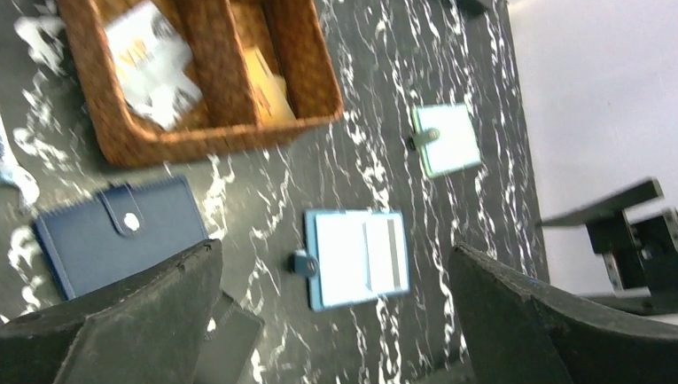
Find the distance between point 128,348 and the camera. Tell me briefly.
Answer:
Its depth is about 83 millimeters.
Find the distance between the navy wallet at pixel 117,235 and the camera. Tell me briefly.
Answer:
Its depth is about 274 millimeters.
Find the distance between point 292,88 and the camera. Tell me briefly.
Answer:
Its depth is about 409 millimeters.
